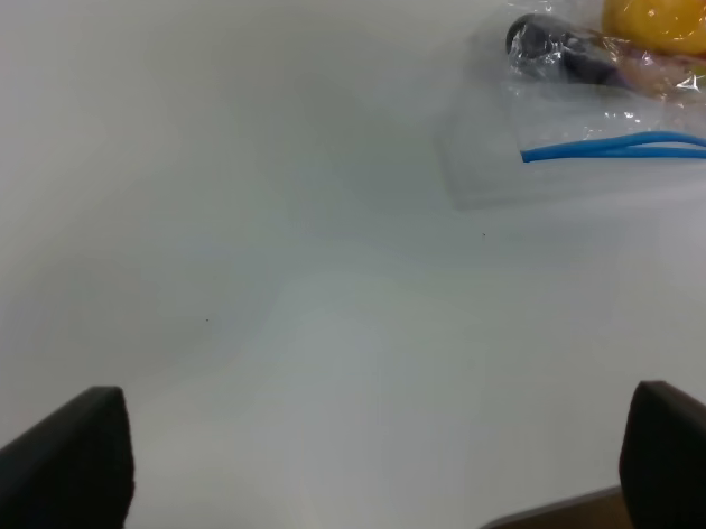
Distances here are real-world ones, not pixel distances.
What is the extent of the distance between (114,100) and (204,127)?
3.29 inches

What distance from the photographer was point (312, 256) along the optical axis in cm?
48.7

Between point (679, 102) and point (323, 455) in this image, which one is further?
point (679, 102)

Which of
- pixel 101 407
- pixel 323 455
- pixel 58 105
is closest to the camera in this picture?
pixel 101 407

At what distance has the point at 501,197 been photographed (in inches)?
20.49

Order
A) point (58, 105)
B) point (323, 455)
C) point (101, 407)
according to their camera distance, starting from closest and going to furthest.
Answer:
point (101, 407) → point (323, 455) → point (58, 105)

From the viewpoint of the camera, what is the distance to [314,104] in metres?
0.575

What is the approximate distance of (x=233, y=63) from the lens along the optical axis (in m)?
0.603

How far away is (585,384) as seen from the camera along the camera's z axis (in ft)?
1.407

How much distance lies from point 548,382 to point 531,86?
276 mm

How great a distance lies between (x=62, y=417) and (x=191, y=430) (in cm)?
32.4

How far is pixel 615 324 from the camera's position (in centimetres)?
45.5

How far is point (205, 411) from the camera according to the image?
16.55 inches

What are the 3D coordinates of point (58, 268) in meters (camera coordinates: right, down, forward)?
(-0.204, 0.003, 0.479)

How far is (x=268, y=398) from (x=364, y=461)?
0.236ft

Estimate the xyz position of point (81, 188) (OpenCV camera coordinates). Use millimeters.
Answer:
(-204, -57, 518)

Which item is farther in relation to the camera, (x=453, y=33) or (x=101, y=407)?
(x=453, y=33)

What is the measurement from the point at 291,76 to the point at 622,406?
1.232 ft

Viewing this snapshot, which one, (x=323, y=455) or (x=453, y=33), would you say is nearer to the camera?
(x=323, y=455)

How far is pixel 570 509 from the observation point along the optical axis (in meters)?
0.382

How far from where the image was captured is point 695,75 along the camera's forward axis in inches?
22.58

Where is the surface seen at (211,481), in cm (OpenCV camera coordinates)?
(-8.2, 12.5, 39.6)

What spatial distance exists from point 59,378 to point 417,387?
22.5 cm
